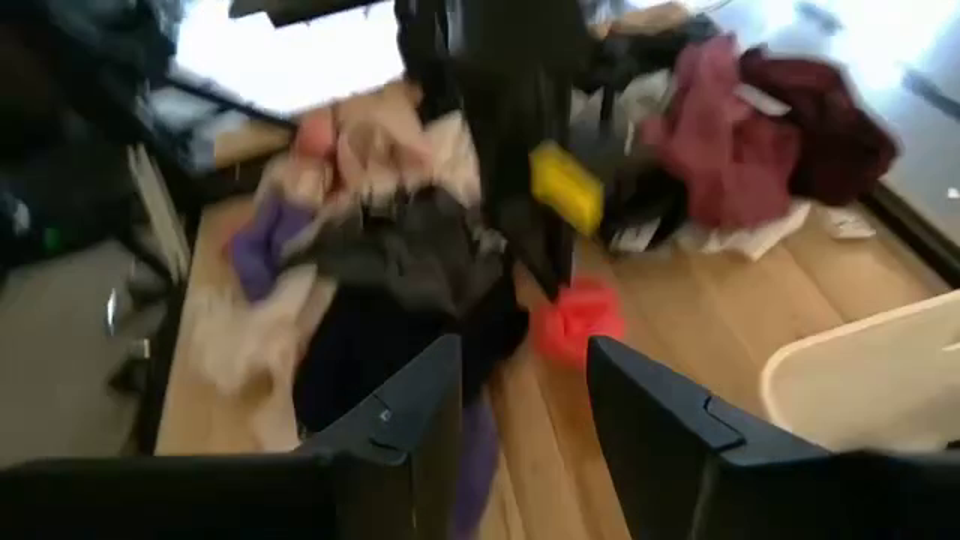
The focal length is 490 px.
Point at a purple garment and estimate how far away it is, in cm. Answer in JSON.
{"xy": [281, 218], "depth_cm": 54.6}
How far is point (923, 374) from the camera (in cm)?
24.0
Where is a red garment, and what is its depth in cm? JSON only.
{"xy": [848, 155], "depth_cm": 44.0}
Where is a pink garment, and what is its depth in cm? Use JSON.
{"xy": [728, 149], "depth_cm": 42.1}
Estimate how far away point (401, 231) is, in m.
0.478
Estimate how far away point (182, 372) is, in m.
0.493
